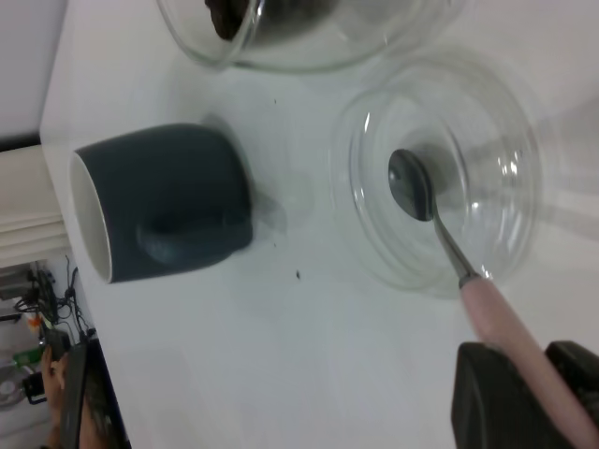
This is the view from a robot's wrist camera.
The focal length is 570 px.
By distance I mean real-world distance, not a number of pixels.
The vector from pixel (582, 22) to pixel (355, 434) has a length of 9.3 in.
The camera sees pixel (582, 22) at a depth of 6.3 in.
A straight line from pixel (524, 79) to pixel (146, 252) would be 8.1 in long.
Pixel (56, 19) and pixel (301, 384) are 19.0 in apart.
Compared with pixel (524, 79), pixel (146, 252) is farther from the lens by 5.0 in.
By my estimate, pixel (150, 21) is 16.4 in from the camera.
